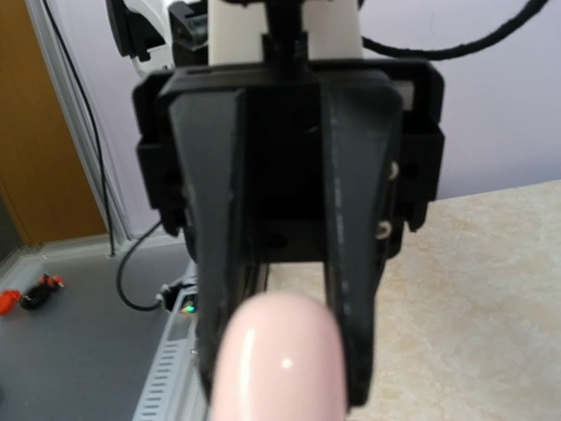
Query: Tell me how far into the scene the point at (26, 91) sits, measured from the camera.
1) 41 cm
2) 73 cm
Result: 2
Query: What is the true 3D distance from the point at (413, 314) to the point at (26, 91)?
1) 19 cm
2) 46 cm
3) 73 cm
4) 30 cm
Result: 3
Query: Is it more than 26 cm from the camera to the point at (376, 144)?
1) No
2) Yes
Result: 1
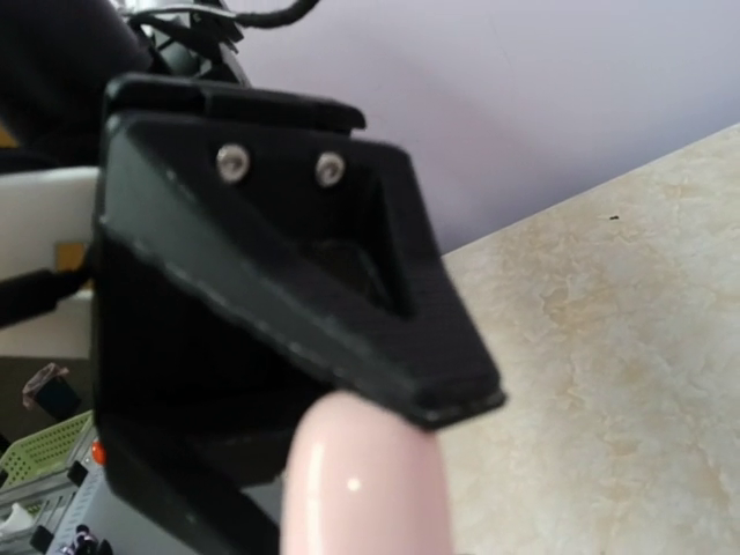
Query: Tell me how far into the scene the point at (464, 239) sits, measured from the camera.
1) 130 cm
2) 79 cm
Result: 2
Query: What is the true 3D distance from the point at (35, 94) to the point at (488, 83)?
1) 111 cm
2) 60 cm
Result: 2
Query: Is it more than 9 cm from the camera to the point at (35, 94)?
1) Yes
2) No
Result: 1
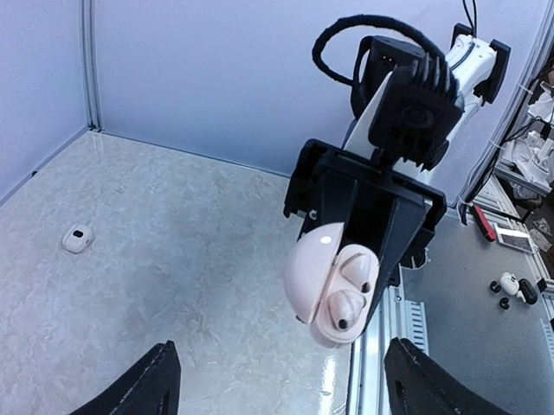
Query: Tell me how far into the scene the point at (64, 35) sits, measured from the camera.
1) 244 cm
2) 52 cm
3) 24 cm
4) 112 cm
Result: 2
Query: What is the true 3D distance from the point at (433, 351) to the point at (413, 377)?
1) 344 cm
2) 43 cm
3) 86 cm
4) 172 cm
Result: 2
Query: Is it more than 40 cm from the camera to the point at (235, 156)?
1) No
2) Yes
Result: 2
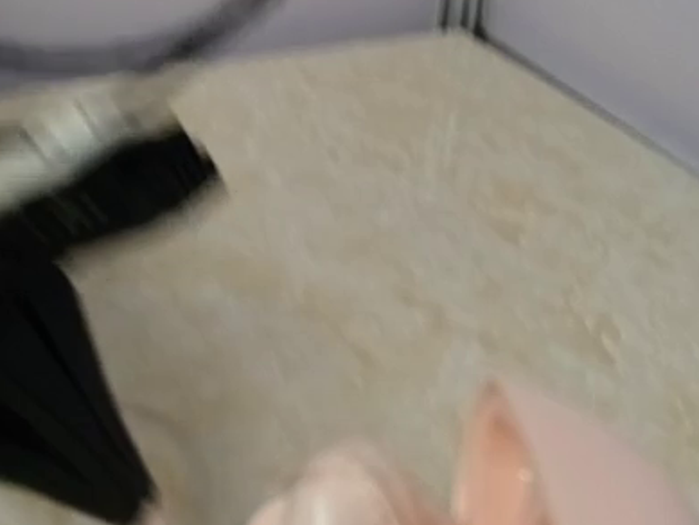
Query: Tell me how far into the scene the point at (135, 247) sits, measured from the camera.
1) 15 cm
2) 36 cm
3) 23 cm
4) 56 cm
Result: 4
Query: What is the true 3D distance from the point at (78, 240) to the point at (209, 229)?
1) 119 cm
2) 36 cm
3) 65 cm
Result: 2
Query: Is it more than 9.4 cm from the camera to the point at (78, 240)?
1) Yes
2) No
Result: 1
